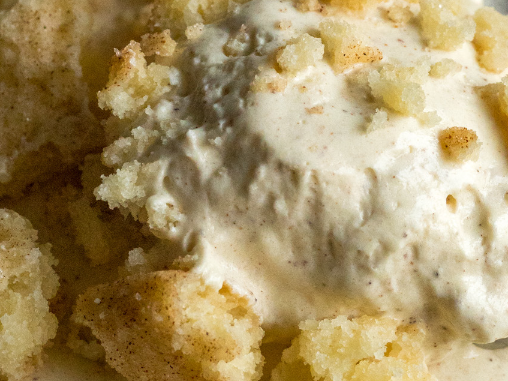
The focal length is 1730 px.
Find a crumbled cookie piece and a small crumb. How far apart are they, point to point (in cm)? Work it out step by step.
Crumbled cookie piece: at (175, 333), depth ≈ 20.8 cm
Small crumb: at (345, 45), depth ≈ 21.8 cm
Offset in the image plane ≈ 4.0 cm
Depth offset = 21.8 − 20.8 = 1.0 cm
Distance = √(offset in the image plane² + depth offset²) = √(4.0² + 1.0²) = 4.1 cm
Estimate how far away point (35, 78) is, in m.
0.23
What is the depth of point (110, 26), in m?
0.25
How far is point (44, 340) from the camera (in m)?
0.22
